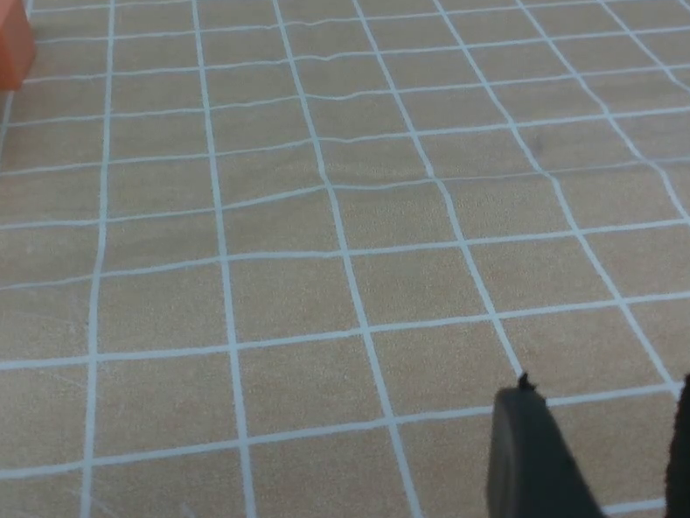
### Which one is more distant from the lens: the surface at (657,457) or the surface at (412,262)?
the surface at (412,262)

### The surface at (545,161) and the surface at (12,475): which one is nearer to the camera?
the surface at (12,475)

### The surface at (48,78) — depth? I need it in centimetres.
39.9 cm

### How far is it from the surface at (412,262) over to the surface at (657,457)? I need it in centimetres.
10.7 cm

